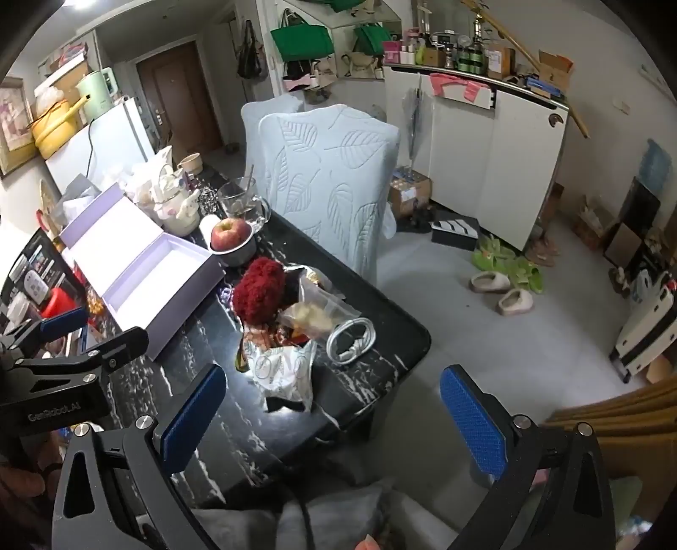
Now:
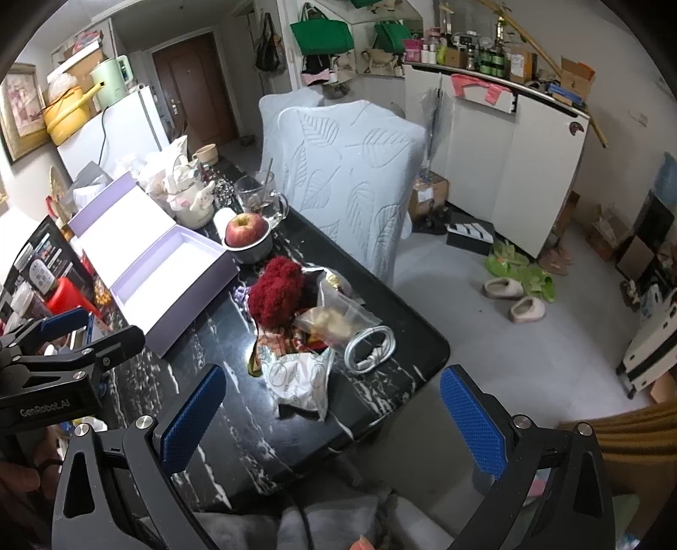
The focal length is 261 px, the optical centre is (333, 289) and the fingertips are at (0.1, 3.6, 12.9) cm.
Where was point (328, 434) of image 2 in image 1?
[315, 425]
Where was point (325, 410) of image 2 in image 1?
[310, 401]
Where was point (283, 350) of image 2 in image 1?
[268, 345]
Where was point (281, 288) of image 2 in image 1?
[263, 286]
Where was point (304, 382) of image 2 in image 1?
[288, 374]
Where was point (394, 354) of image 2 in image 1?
[375, 345]
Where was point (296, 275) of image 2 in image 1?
[277, 273]
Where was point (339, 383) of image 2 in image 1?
[323, 375]
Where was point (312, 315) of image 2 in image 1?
[294, 311]
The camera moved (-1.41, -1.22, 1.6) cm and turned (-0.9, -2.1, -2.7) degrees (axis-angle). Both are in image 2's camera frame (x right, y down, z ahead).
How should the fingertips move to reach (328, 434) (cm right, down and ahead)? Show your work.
Same point in image 1: (315, 425)
Lens distortion: too large to triangulate
Depth by eye ~ 28.3 cm
Right of the camera ~ -0.6 cm
Down from the camera ~ 17.7 cm
Offset = (right, down, depth) - fingertips = (-0.6, 17.7, 28.3) - (0.1, 3.6, 12.9) = (-0.7, 14.1, 15.4) cm
Would closing now pinch that exact spot? no
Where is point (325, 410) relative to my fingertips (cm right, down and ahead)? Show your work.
Same point in image 1: (310, 401)
Lens distortion: too large to triangulate
Depth by eye ~ 28.9 cm
Right of the camera ~ -1.0 cm
Down from the camera ~ 14.5 cm
Offset = (right, down, depth) - fingertips = (-1.0, 14.5, 28.9) - (0.1, 3.6, 12.9) = (-1.1, 10.9, 16.0) cm
Would closing now pinch that exact spot? no
